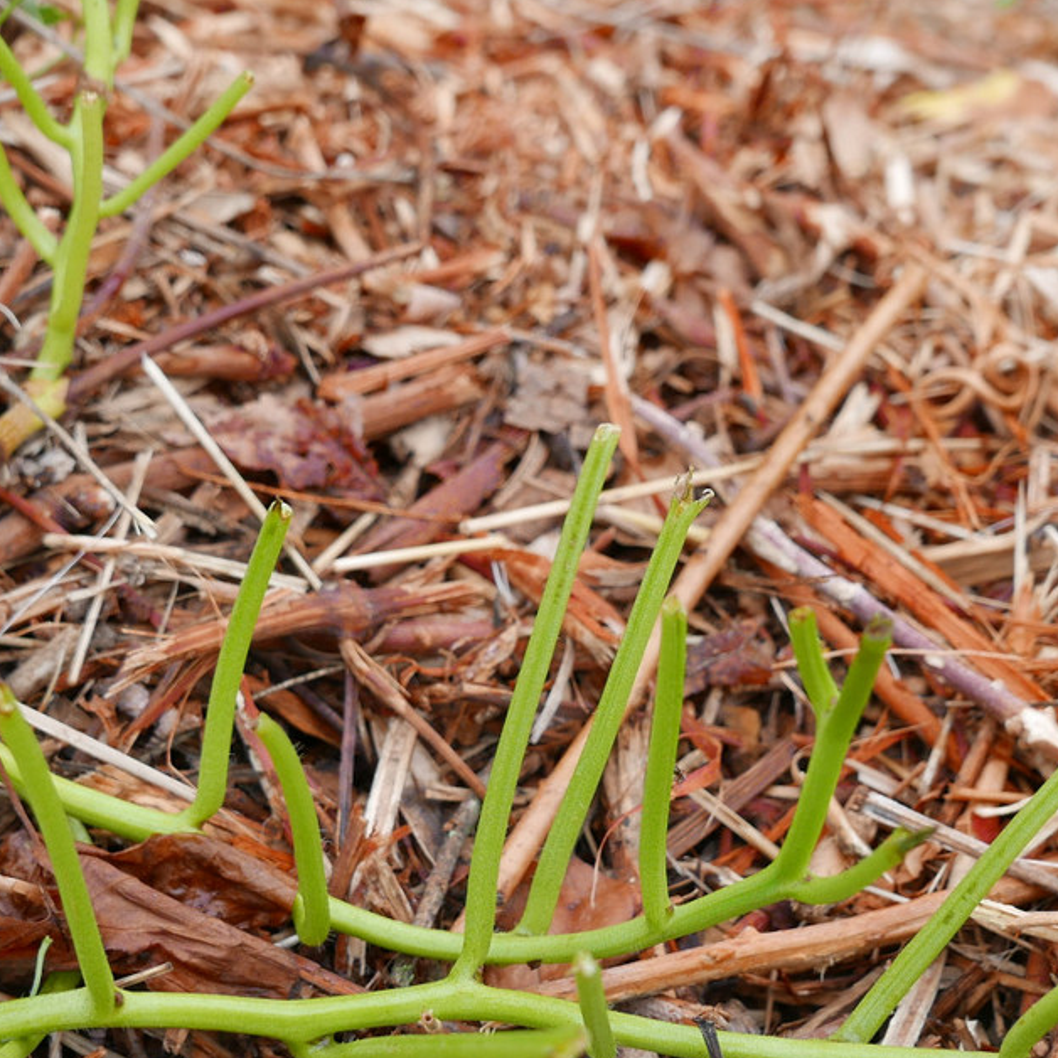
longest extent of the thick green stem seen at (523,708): 8.3 cm
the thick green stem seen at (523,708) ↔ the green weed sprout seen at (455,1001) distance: 4.6 cm
